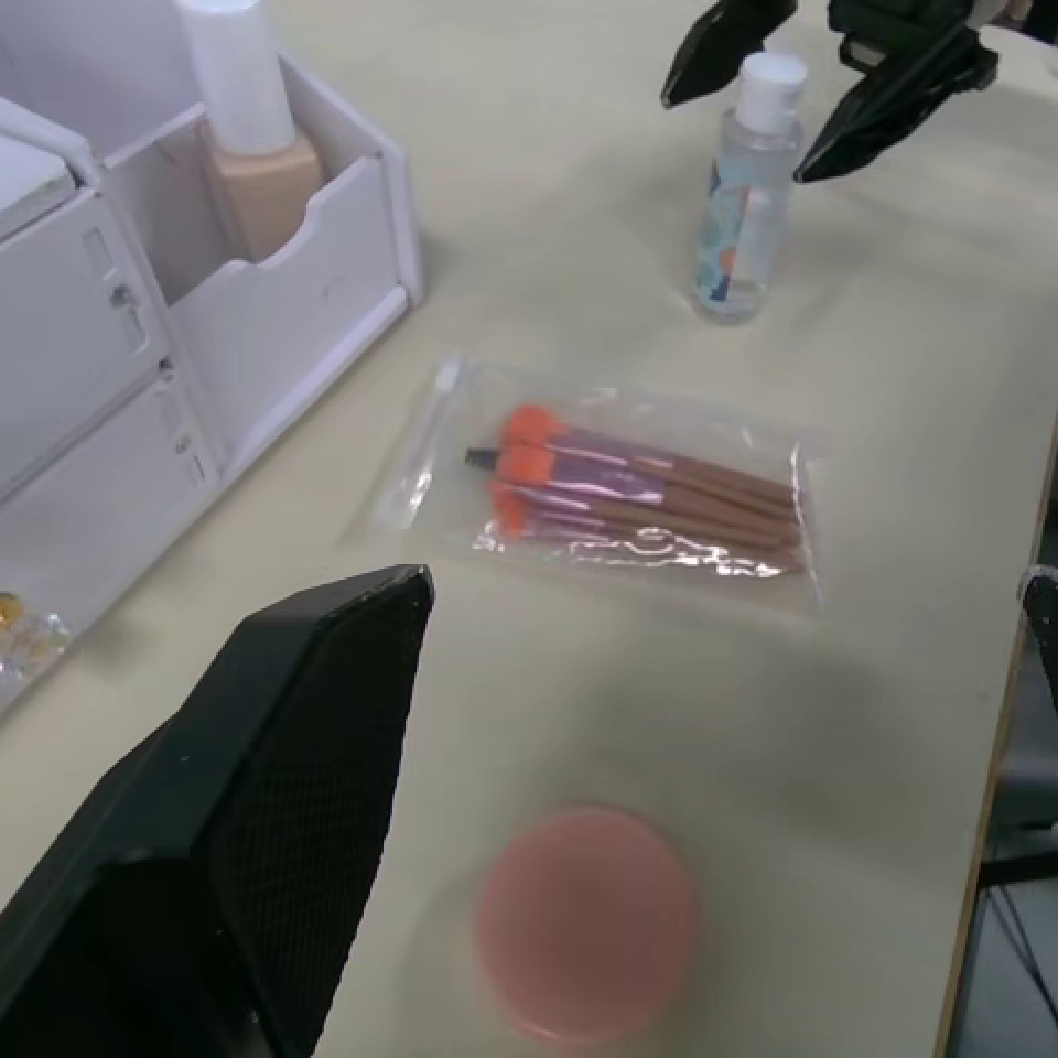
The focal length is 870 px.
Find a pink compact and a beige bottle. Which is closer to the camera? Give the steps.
Pink compact: at (587, 915), depth ≈ 20.2 cm
Beige bottle: at (258, 159), depth ≈ 27.7 cm
Depths: 20.2 < 27.7
Closer: pink compact
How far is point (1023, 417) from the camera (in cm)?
34.5
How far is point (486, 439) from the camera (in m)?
0.313
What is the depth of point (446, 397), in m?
0.325
